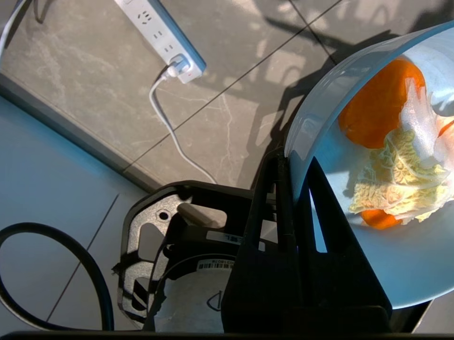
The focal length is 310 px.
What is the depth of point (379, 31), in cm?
56.0
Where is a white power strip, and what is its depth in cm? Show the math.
Position in the image: (147, 14)
Opposite edges: (150, 44), (176, 23)
Size in pixels = √((176 − 150)² + (44 − 23)²) = 33 px
Physical size ≈ 6.2 cm
Depth = focal length × physical size / size in pixels = 310 × 6.2 / 33 = 58.2 cm
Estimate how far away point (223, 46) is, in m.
0.604
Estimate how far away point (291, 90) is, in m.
0.657
